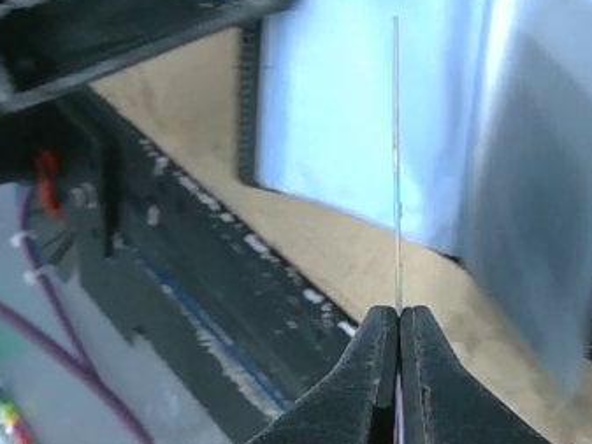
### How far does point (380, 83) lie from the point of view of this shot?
roughly 20.0 cm

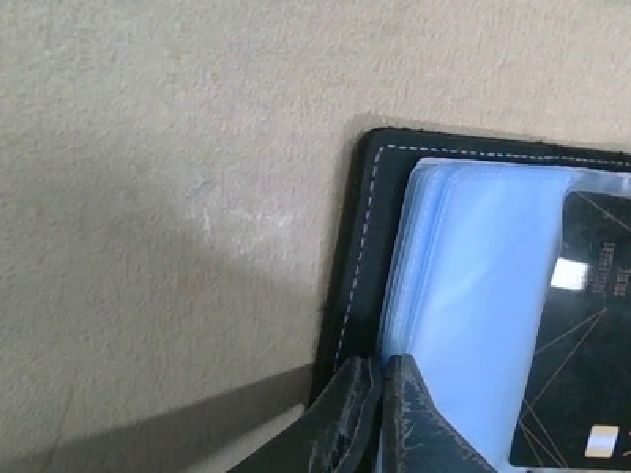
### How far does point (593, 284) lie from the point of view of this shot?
roughly 17.0 cm

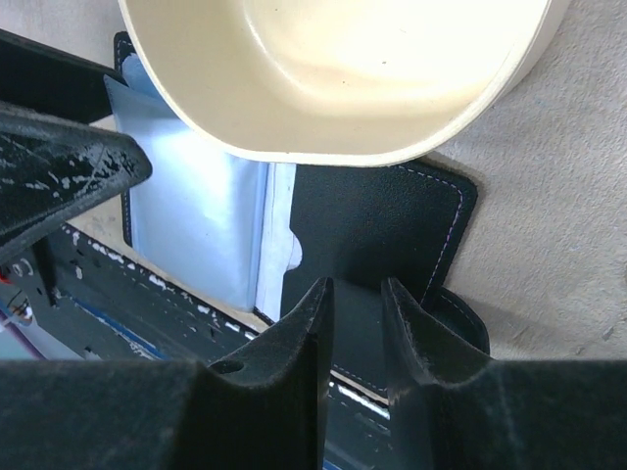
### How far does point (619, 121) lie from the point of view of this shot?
roughly 9.4 cm

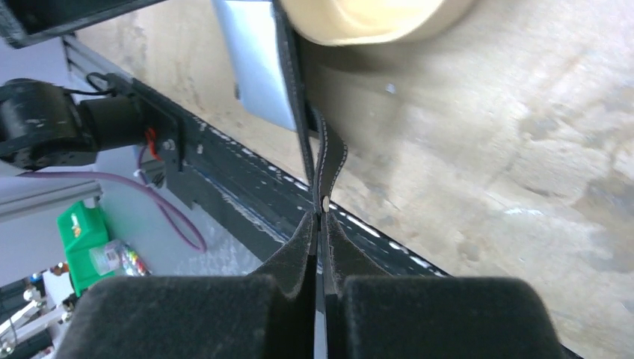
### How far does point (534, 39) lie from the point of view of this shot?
roughly 14.2 cm

